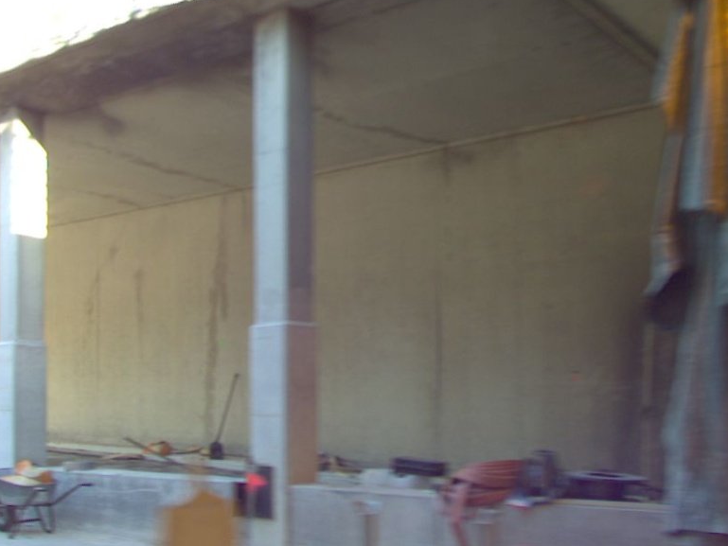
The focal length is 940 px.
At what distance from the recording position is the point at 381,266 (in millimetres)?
13552

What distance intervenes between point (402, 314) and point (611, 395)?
10.5ft

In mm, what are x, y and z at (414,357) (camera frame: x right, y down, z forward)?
(687, 1133, 13060)

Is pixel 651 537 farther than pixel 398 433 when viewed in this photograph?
No

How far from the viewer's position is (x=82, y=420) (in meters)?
17.1

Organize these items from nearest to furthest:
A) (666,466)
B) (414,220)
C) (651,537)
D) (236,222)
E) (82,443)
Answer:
(651,537)
(666,466)
(414,220)
(236,222)
(82,443)

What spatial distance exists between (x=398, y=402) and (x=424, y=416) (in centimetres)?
47

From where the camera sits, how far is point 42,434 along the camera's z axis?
10643 mm

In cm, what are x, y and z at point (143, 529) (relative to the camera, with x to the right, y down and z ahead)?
(-220, 247, 908)

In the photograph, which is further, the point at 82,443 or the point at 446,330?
the point at 82,443

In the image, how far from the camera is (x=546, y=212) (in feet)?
39.7

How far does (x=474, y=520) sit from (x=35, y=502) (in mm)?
4889

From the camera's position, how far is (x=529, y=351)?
12049 millimetres

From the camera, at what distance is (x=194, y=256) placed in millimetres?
15872

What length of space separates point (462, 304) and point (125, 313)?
6.84 metres

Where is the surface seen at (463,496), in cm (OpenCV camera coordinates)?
(73, 159, 684)

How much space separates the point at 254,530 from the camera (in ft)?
26.9

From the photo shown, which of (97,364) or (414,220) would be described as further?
(97,364)

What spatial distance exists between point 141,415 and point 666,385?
9.13m

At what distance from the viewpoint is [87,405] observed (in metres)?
17.1

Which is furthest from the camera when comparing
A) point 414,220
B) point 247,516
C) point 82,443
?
point 82,443

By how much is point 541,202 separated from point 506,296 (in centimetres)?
123

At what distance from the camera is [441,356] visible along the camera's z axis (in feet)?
42.1
